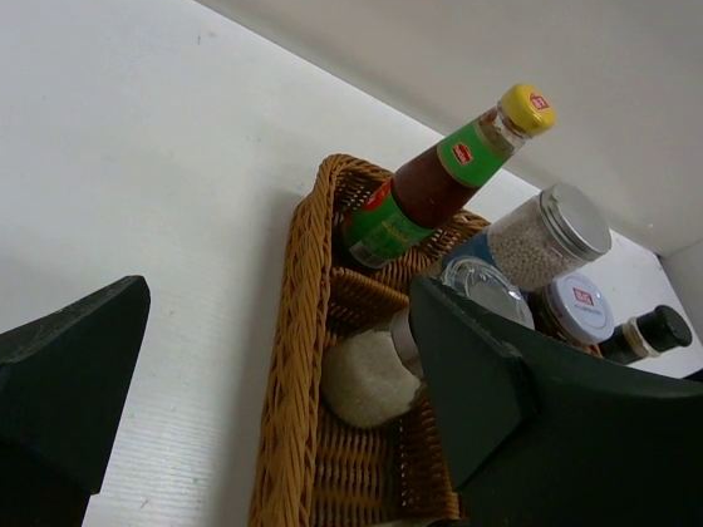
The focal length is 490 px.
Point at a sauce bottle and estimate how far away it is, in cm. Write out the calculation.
Pixel: (436, 182)
Endpoints: (348, 250), (547, 101)
Span in the image = sqrt((547 - 348)^2 + (250 - 101)^2) = 249 px
Actual span: about 17.6 cm
Distance = focal length * actual span / span in the image = 490 * 17.6 / 249 = 34.6 cm
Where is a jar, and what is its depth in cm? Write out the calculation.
Pixel: (556, 232)
Endpoints: (508, 213), (549, 282)
Span in the image = sqrt((549 - 508)^2 + (282 - 213)^2) = 80 px
Actual span: about 5.6 cm
Distance = focal length * actual span / span in the image = 490 * 5.6 / 80 = 34.3 cm
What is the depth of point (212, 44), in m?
0.504
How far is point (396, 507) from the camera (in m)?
0.310
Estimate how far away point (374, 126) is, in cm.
57.5
